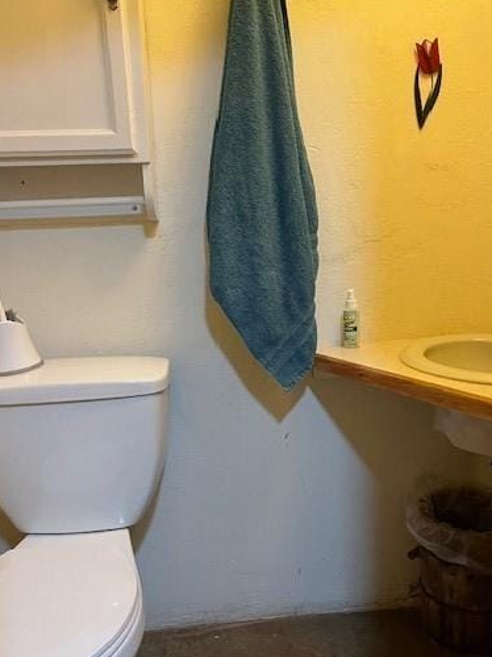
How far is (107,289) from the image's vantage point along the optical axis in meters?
1.44

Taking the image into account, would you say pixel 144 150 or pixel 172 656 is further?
pixel 172 656

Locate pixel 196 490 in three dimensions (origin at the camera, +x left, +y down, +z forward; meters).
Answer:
(0.14, 0.46, 1.55)

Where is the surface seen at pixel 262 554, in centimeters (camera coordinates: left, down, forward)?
(-5, 67, 160)

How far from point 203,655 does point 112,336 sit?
920mm

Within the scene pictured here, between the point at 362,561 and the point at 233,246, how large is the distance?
3.37ft

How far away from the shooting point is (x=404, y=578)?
1.66 meters

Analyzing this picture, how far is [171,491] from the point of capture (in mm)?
1548

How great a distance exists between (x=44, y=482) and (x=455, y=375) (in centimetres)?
96

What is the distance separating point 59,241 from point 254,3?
712 mm

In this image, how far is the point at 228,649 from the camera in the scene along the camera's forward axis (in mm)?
1532

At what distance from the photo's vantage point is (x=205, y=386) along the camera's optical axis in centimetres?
150

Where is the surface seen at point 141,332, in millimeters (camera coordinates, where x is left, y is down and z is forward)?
(272, 11, 1460)

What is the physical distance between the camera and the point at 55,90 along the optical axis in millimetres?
1210

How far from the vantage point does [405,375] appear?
1.17 meters

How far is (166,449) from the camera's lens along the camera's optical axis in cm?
143

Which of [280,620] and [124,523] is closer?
[124,523]

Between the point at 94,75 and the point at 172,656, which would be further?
the point at 172,656

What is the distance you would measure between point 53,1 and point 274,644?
168cm

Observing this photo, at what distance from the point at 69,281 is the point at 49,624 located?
0.79m

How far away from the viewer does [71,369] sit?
1.35 meters
